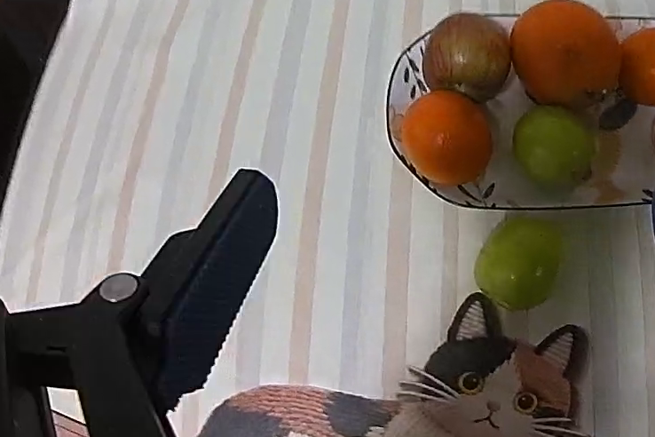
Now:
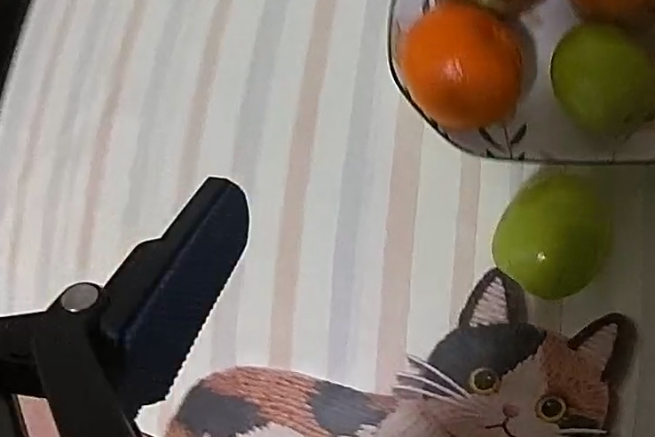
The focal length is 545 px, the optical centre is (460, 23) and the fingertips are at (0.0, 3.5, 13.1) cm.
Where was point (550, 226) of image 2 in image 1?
[518, 254]
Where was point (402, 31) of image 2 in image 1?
[397, 112]
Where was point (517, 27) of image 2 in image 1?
[485, 109]
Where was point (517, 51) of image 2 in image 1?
[487, 126]
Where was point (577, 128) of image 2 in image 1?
[533, 184]
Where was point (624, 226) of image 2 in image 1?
[572, 256]
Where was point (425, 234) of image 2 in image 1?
[417, 271]
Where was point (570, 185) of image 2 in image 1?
[530, 225]
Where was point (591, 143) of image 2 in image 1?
[545, 194]
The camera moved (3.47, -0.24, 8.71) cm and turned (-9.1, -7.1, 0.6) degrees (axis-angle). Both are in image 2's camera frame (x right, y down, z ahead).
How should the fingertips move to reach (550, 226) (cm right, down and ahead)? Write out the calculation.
In image 1: (518, 254)
Lens distortion: too large to triangulate
Depth ≈ 22.4 cm
Right of the camera ≈ 3.9 cm
Down from the camera ≈ 8.9 cm
From the fingertips = (right, down, depth) - fingertips = (3.9, 8.9, 22.4) - (0.0, 3.5, 13.1) = (3.9, 5.4, 9.3) cm
Between the fingers? no
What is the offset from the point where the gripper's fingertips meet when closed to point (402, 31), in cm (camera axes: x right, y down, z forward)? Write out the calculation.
In image 1: (397, 112)
Lens distortion: small
Corrected for the turn = (397, 112) rotated by (9.1, 7.1, -0.6) degrees = (466, 25)
Shift in x = 466 - 402 = 64 px
Pixels from centre = 466 - 460 = 6 px
Depth = (focal length · move right - pixels from centre · move ahead) / shift = (545 · 3.47 - 6 · 8.71) / 64 = (1891.15 - 52.26) / 64 = 1838.89 / 64 = 28.7 cm
Right of the camera = (x - centre x) · depth / focal length = (402 - 460) · 28.7 / 545 = -3.1 cm
Down from the camera = (y - centre y) · depth / focal length = (31 - 23) · 28.7 / 545 = 0.4 cm
From the fingertips = (right, down, depth) - fingertips = (-3.1, 0.4, 28.7) - (0.0, 3.5, 13.1) = (-3.1, -3.1, 15.6) cm
Between the fingers? no
